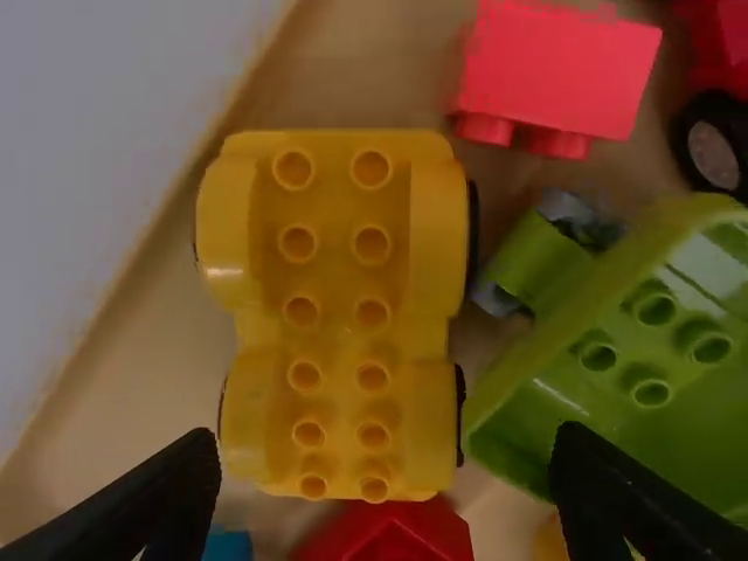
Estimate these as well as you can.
If the robot picked up the red block at (397, 534), would it need to carry it left or right to reach the open green plastic tub at (672, 402)? right
Vertically in the frame, which direction is the open green plastic tub at (672, 402) from the red block at (397, 534): down or up? up
